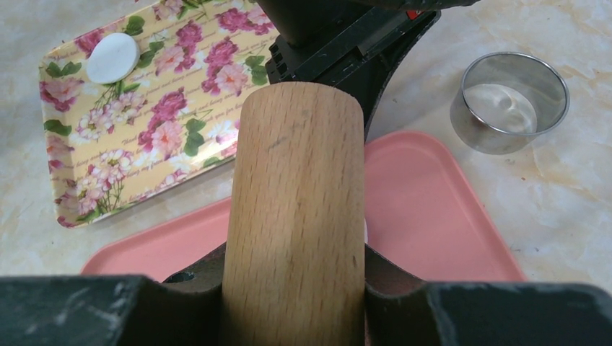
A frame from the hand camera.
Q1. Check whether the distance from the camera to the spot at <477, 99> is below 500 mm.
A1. Yep.

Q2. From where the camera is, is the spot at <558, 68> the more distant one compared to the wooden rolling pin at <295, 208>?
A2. Yep.

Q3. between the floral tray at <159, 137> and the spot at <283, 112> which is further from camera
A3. In terms of distance to the camera, between the floral tray at <159, 137> and the spot at <283, 112> the larger belongs to the floral tray at <159, 137>.

